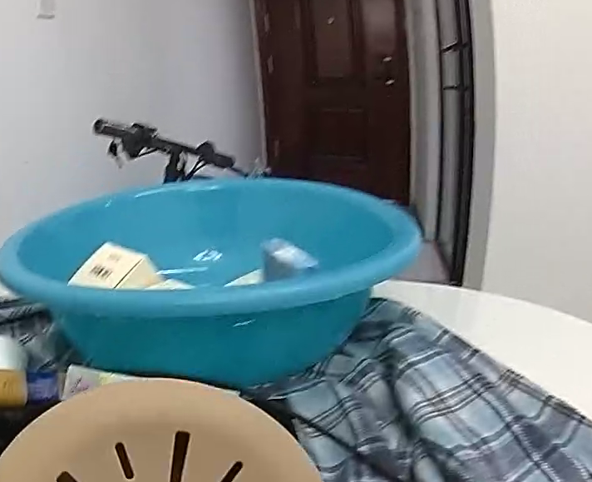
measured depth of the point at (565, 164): 141 centimeters
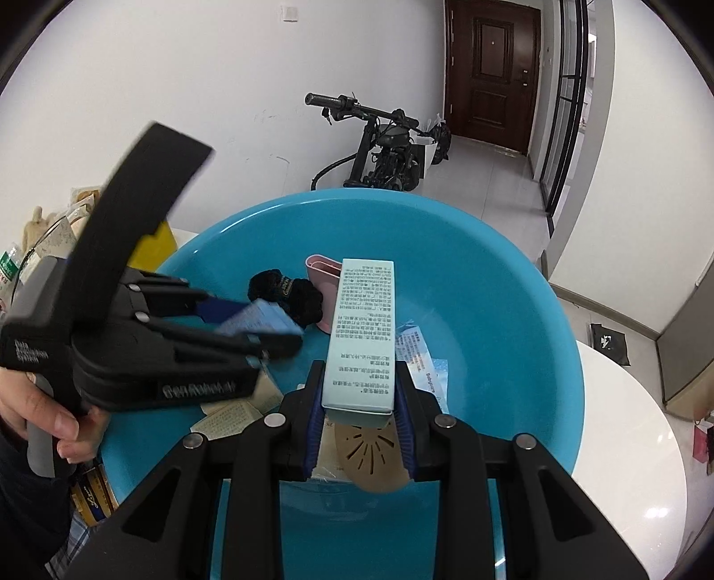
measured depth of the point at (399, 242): 26 centimeters
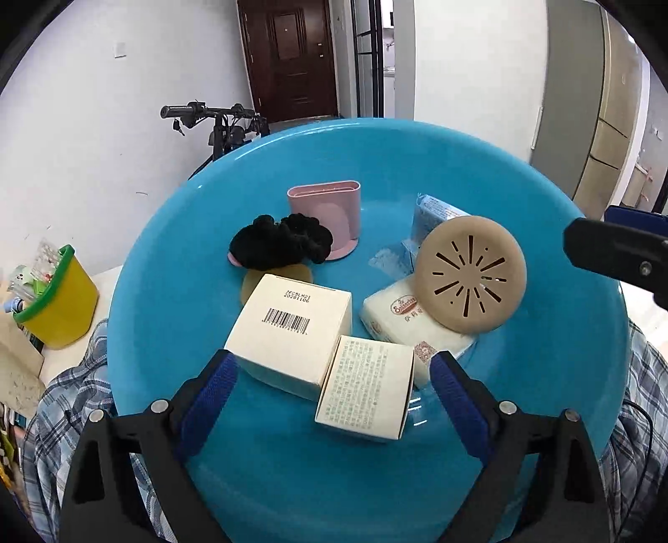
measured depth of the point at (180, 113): 48 centimeters
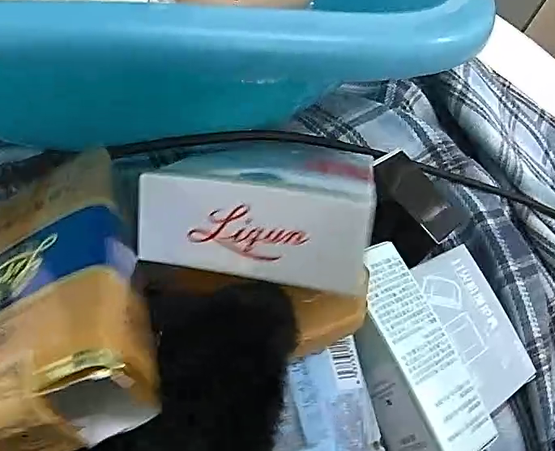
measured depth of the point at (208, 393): 10 centimeters
